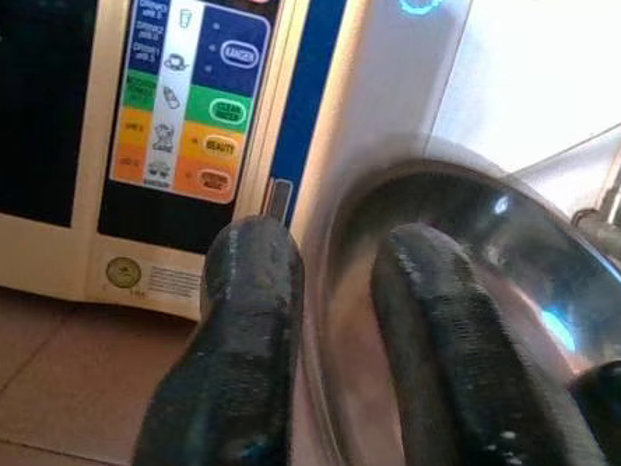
### The point at [262, 234] and the bowl near [508, 245]: how much farther off is the second one? A rough figure will do.
roughly 137 millimeters

### Which one is less deep in the scene, the point at [424, 0] or the point at [516, 226]?
the point at [516, 226]

### Report the depth difference of the point at [104, 259] with respect to the point at [281, 301]. A rough figure will do.
roughly 241 millimeters

